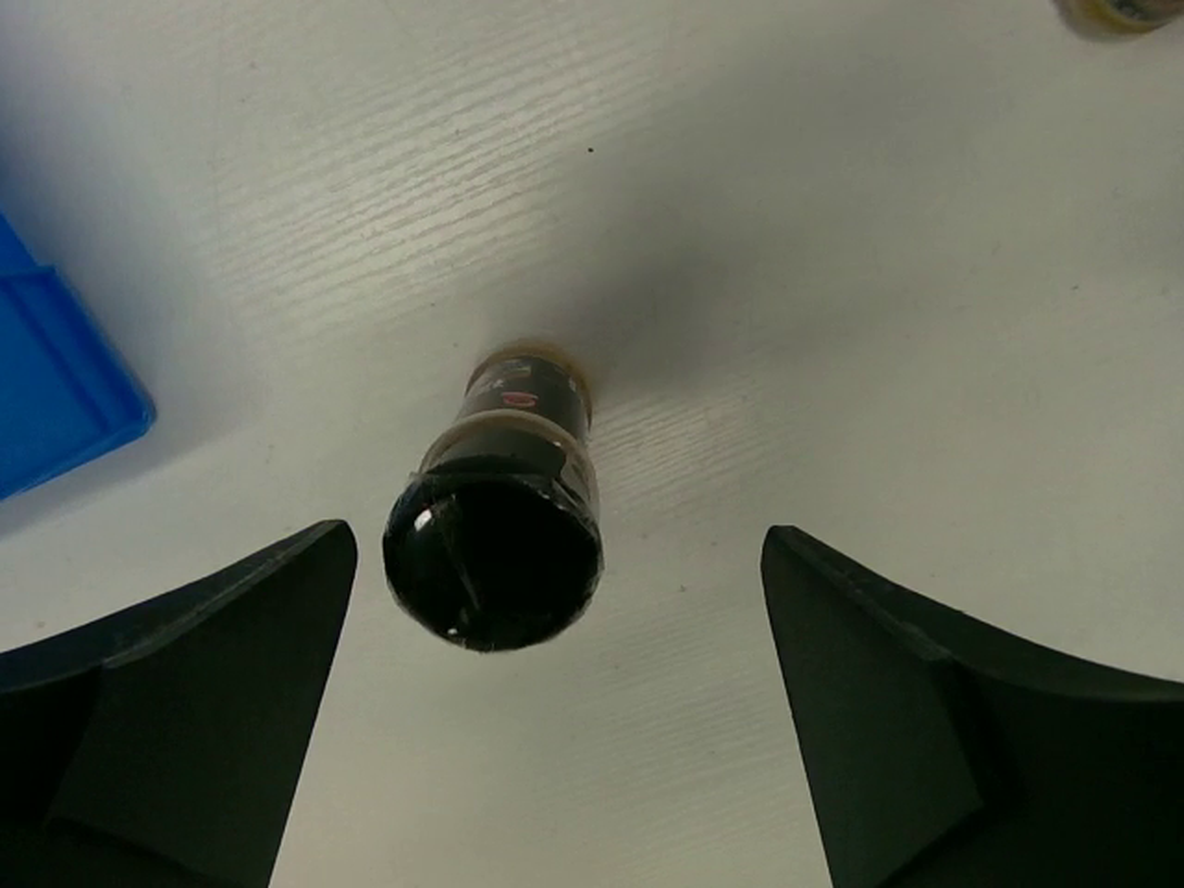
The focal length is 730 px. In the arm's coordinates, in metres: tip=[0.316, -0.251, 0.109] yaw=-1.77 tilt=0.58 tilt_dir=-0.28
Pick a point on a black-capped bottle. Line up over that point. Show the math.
Black-capped bottle: pixel (491, 541)
Where the gripper would land: (557, 538)
Error right in the picture ≈ -0.012 m
Error up in the picture ≈ 0.008 m
Picture right, in the arm's axes = (cos(yaw), sin(yaw)) = (cos(-1.77), sin(-1.77)) = (-0.198, -0.980)
Picture up, in the arm's axes = (-sin(yaw), cos(yaw)) = (0.980, -0.198)
Move = error right * picture right + error up * picture up = -0.012 * (-0.198, -0.980) + 0.008 * (0.980, -0.198) = (0.010, 0.010) m
New position = tip + move = (0.316, -0.251) + (0.010, 0.010) = (0.326, -0.241) m
Distance to move = sqrt(0.010^2 + 0.010^2) = 0.014 m
Lined up to begin with (within 0.02 m)? 0.014 < 0.02, so yes
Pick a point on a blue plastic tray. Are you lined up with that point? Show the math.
Blue plastic tray: pixel (71, 402)
Where the gripper would land: (557, 538)
Error right in the picture ≈ -0.135 m
Error up in the picture ≈ 0.016 m
Picture right, in the arm's axes = (cos(yaw), sin(yaw)) = (cos(-1.77), sin(-1.77)) = (-0.198, -0.980)
Picture up, in the arm's axes = (-sin(yaw), cos(yaw)) = (0.980, -0.198)
Move = error right * picture right + error up * picture up = -0.135 * (-0.198, -0.980) + 0.016 * (0.980, -0.198) = (0.042, 0.129) m
New position = tip + move = (0.316, -0.251) + (0.042, 0.129) = (0.358, -0.122) m
Distance to move = sqrt(0.042^2 + 0.129^2) = 0.136 m
Lined up (within 0.02 m)? 0.136 >= 0.02, so no
